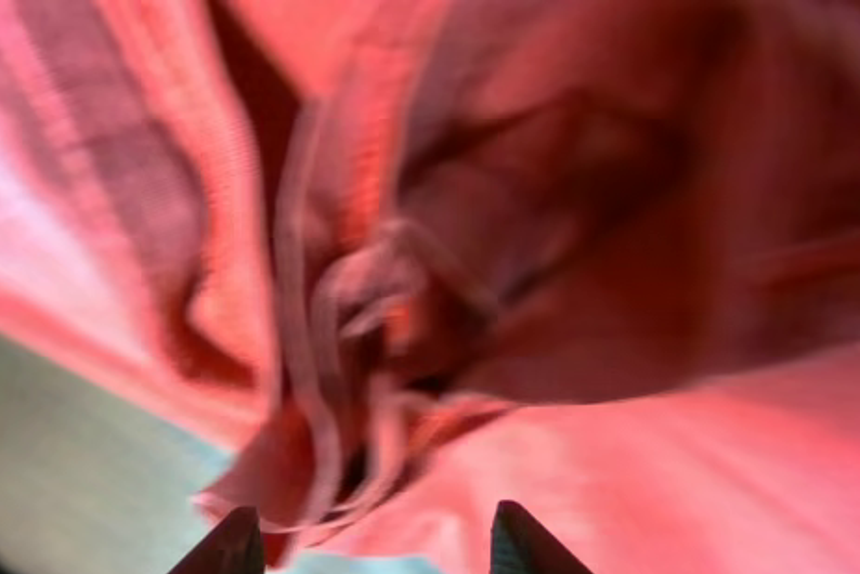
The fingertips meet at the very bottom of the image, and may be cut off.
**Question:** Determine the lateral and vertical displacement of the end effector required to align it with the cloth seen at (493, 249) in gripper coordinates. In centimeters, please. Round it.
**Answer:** right 2 and up 4

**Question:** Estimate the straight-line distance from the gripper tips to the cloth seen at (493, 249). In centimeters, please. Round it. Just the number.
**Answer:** 6

